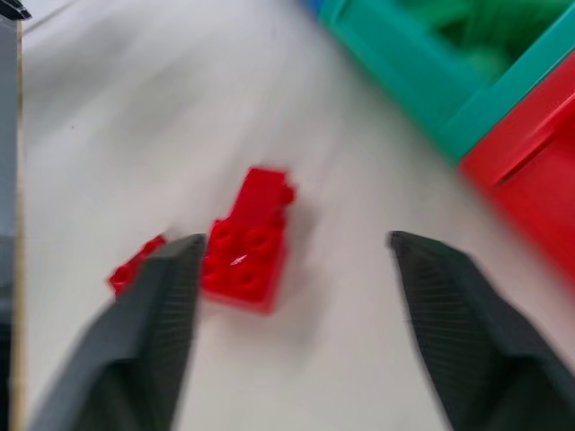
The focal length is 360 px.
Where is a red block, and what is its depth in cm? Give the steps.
Pixel: (243, 265)
Endpoints: (212, 227), (286, 245)
Size in pixels = √((286 − 212)² + (245 − 227)²) = 76 px
Actual size ≈ 3.2 cm
Distance from the camera = focal length × actual size ÷ size in pixels = 360 × 3.2 ÷ 76 = 15.2 cm
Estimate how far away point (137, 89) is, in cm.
25.3
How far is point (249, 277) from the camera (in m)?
0.139
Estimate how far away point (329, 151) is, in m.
0.192
